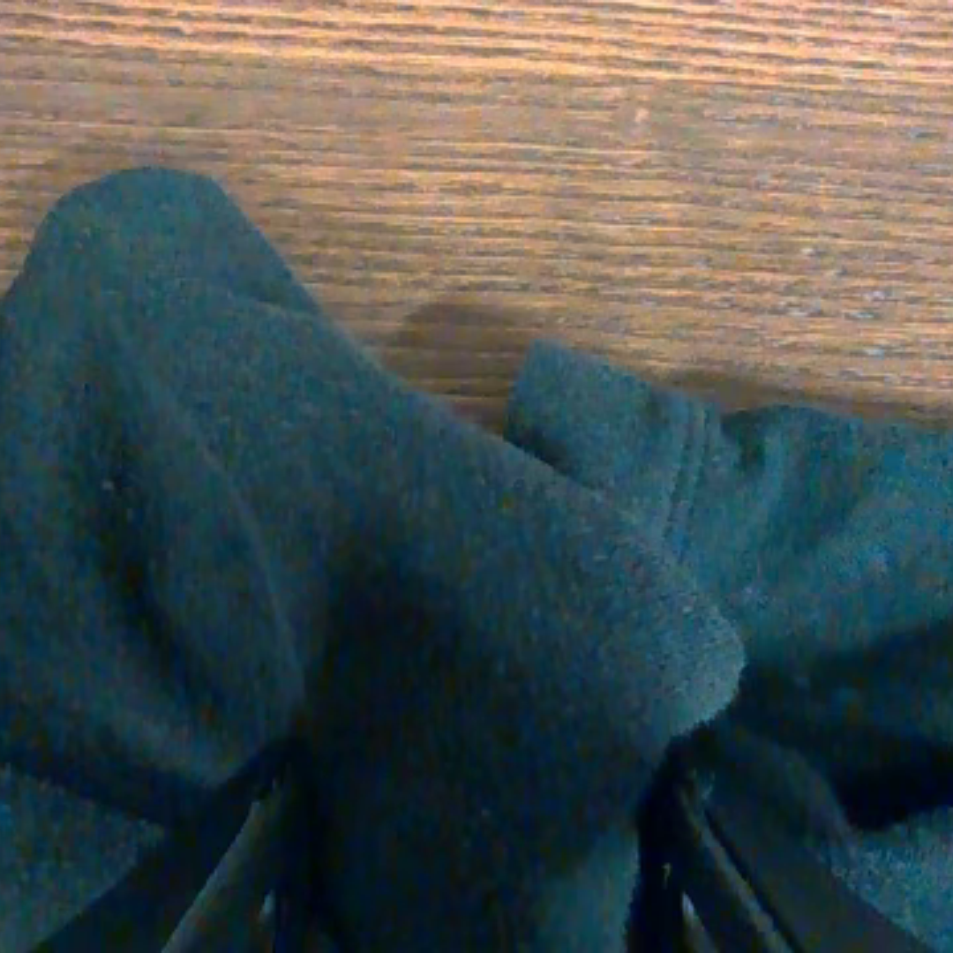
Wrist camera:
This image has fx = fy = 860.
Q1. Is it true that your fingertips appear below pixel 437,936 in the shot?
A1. No.

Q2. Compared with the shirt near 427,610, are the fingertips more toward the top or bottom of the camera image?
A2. The fingertips are nearer the bottom of the camera image than the shirt near 427,610.

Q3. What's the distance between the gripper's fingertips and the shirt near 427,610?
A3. It measures 2.2 cm.

